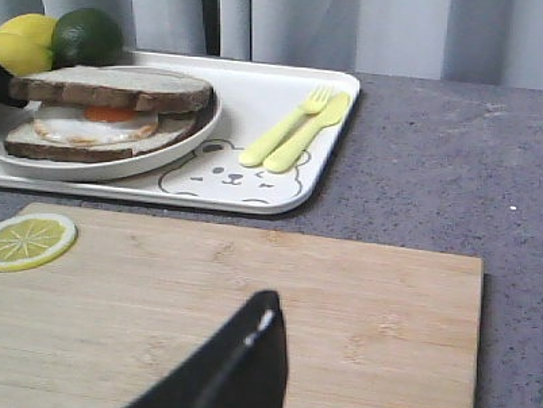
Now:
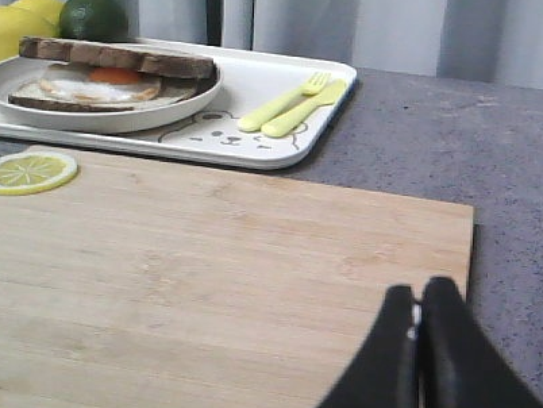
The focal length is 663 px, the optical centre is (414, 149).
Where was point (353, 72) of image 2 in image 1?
[355, 82]
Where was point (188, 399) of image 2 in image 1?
out of view
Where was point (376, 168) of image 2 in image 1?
[381, 205]
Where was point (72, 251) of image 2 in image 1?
[73, 342]
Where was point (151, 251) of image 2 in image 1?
[153, 338]
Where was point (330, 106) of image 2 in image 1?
[333, 127]
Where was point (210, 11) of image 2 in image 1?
[207, 18]
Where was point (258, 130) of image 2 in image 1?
[260, 164]
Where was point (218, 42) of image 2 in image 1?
[216, 51]
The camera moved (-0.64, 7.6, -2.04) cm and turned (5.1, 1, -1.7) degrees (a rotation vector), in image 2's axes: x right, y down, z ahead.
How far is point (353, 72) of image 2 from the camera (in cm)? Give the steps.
In image 1: (355, 82)
Lens distortion: small
Corrected for the turn = (355, 82) rotated by (-5.1, -1, 1.7) degrees = (345, 139)
Parallax in y = 139 - 72 = 67 px
Pixels from centre = 139 - 149 = -10 px
Depth = (focal length · move down - pixels from centre · move ahead) / parallax = (663 · 7.6 - (-10) · (-2.04)) / 67 = (5038.8 - 20.4) / 67 = 5018.4 / 67 = 74.9 cm
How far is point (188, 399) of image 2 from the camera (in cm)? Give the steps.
In image 1: out of view, so can't triangulate
Depth ≈ 28.9 cm
